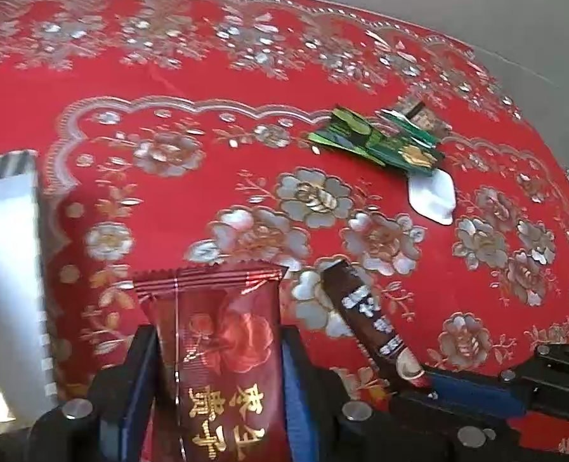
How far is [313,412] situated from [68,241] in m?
0.18

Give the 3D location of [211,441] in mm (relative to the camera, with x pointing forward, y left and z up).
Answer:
(93, 18, -57)

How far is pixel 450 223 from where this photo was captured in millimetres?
308

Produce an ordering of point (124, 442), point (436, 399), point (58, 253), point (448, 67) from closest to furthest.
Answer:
1. point (124, 442)
2. point (436, 399)
3. point (58, 253)
4. point (448, 67)

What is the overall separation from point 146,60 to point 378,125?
0.745 feet

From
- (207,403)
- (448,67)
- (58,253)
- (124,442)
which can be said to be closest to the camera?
(124,442)

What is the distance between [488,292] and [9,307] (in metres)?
0.33

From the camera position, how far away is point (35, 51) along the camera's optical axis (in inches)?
11.73

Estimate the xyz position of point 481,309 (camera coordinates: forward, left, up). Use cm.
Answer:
(26.8, -15.3, -5.7)

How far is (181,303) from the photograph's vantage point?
11.5cm

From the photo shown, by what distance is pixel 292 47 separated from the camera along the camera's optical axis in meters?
0.40

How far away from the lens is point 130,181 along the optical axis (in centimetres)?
23.9

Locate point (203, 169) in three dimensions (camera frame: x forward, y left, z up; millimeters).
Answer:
(262, 55, 42)

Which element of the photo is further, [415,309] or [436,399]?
[415,309]

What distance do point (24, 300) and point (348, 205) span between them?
0.731ft

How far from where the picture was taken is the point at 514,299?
0.936 ft

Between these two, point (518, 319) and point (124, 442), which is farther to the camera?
point (518, 319)

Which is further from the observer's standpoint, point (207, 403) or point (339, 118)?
point (339, 118)

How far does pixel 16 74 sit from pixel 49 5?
0.17m

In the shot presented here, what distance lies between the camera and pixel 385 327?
0.17 m

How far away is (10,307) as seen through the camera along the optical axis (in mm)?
166

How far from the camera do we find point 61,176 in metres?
0.23

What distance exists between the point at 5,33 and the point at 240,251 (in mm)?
367
